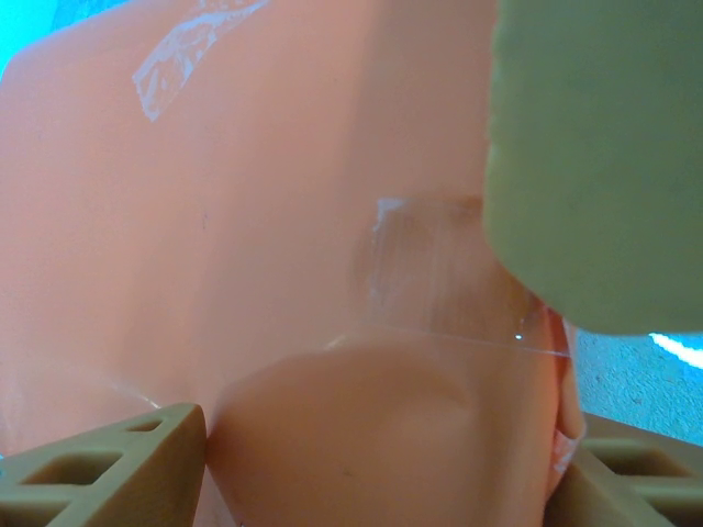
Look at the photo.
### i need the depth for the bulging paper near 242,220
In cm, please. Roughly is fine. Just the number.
10

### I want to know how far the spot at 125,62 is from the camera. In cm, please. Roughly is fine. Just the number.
12

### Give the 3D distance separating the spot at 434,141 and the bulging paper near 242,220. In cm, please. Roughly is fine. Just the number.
5

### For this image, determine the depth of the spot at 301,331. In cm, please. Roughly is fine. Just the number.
8

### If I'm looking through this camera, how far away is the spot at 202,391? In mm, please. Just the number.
94

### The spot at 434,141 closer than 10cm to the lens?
Yes

